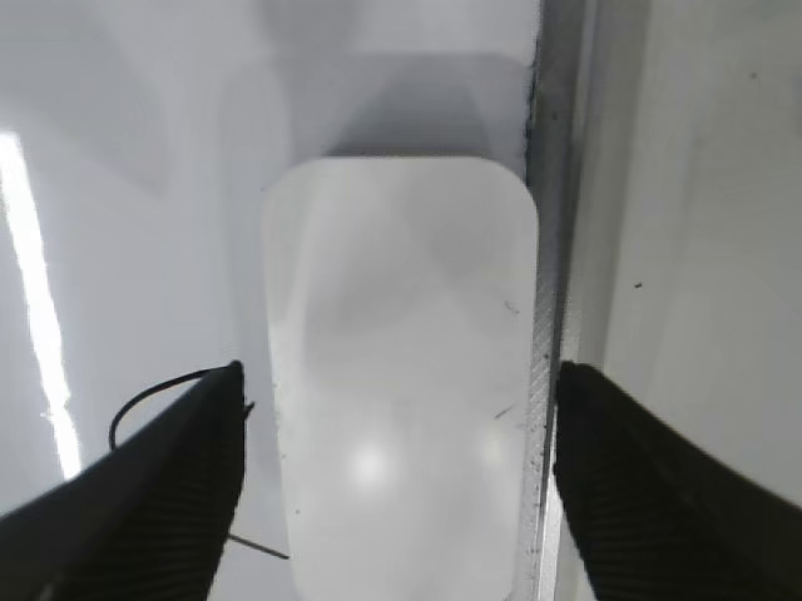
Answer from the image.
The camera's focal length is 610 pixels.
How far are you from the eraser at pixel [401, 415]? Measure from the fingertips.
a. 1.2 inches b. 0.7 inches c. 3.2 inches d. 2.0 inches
a
